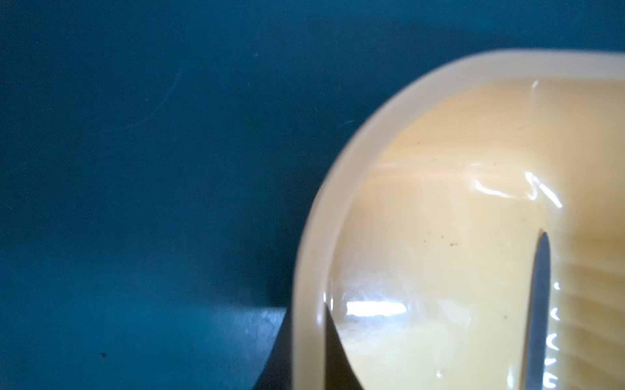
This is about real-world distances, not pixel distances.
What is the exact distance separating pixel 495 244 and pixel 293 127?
0.397ft

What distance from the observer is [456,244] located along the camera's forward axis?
0.373ft

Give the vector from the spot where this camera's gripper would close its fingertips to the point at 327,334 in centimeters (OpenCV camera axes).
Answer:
(0.6, -0.3, -1.9)

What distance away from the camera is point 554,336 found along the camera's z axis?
0.118 metres

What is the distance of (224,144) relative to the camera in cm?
11.7

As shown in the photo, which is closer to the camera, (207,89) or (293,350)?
(293,350)

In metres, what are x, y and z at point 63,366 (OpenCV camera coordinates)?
(-0.132, 0.089, 0.117)

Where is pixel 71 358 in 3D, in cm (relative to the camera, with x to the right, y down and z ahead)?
(-12.8, 8.5, 11.7)

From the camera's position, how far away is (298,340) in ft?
0.256

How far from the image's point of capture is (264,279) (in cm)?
11.9

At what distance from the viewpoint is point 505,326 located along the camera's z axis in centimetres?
11.8

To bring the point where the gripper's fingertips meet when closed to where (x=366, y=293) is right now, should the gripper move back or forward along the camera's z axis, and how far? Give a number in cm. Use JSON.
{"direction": "forward", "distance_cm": 1.8}

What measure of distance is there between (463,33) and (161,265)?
201 mm

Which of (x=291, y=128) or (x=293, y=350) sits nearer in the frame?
(x=293, y=350)

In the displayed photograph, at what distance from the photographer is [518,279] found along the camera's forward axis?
0.382ft

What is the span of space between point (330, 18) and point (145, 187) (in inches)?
5.11

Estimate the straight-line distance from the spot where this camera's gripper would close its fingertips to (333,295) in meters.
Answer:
0.021

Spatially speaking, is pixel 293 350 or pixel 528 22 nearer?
pixel 293 350

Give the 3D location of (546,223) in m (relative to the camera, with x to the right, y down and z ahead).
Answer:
(0.125, 0.017, 0.115)

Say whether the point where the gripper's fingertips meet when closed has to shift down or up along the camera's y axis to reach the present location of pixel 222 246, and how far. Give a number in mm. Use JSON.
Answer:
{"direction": "up", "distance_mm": 22}

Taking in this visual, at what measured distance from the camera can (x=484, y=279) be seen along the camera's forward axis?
0.116 meters

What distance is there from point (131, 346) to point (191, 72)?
14.1 centimetres

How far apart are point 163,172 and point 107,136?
0.034 m

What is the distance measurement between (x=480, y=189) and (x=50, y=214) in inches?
8.86

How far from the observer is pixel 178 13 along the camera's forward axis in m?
0.115
